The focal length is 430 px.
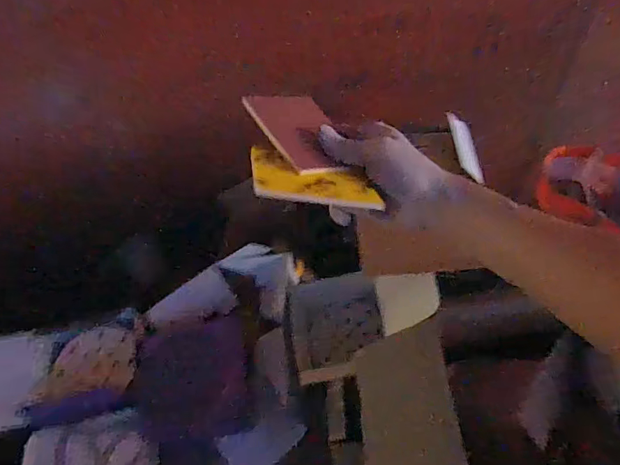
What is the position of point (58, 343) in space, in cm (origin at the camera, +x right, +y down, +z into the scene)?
(-43.9, 19.5, 80.3)

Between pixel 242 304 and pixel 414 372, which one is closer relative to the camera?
pixel 414 372

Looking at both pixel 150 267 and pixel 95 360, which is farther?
pixel 150 267

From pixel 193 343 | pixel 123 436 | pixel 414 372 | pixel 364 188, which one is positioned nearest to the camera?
pixel 364 188

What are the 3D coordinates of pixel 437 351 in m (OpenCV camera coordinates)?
(0.168, 0.156, 0.562)

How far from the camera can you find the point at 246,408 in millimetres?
780

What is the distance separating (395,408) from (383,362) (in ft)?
0.205

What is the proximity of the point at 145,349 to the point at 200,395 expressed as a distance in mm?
129

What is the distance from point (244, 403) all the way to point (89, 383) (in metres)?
0.260

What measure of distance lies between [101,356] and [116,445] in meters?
0.147

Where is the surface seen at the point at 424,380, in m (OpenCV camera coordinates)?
(0.150, 0.193, 0.560)

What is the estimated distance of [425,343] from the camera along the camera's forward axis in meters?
0.578

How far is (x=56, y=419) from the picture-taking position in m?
0.729

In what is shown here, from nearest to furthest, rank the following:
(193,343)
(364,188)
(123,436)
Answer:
(364,188) → (123,436) → (193,343)

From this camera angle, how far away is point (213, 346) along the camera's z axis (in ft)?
2.774

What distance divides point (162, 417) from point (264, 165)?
1.979 feet

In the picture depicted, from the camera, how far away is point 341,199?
1.128 ft

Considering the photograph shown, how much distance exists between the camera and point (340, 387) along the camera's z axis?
68.4 cm

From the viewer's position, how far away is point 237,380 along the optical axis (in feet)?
2.667

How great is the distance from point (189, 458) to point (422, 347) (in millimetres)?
452

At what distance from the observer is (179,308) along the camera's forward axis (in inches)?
33.74

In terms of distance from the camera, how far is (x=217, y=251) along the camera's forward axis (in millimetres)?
920
